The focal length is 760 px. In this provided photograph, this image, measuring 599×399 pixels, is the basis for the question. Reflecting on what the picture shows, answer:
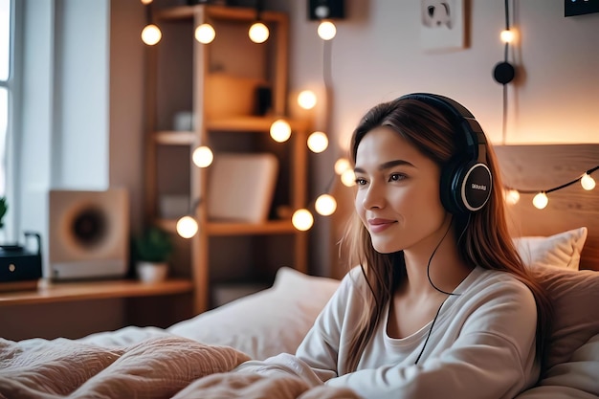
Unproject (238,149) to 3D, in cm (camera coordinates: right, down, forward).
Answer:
(-24, -20, 300)

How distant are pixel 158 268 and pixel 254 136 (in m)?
0.70

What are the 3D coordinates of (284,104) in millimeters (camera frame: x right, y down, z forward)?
(-56, -358, 2855)

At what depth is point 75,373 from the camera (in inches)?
51.6

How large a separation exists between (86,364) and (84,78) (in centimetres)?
166

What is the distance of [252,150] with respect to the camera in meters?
3.04

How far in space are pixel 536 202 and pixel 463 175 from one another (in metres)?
0.56

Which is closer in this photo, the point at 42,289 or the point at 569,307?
the point at 569,307

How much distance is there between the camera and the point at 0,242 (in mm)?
2811

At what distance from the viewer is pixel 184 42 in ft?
9.50

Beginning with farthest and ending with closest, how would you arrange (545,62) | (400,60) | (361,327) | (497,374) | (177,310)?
1. (177,310)
2. (400,60)
3. (545,62)
4. (361,327)
5. (497,374)

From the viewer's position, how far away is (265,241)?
9.89ft

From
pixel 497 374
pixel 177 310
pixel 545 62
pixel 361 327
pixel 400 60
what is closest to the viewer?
pixel 497 374

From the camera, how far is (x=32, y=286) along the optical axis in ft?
8.02

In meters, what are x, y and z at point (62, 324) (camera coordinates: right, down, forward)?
(-0.83, 0.44, 2.64)

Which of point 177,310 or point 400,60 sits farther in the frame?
point 177,310

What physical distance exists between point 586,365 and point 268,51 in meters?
1.95

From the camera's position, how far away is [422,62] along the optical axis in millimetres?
2260

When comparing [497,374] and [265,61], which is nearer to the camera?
[497,374]

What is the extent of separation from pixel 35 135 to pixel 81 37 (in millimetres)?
403

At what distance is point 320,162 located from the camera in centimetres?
274

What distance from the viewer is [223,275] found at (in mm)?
2975

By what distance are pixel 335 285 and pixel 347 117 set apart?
63 cm
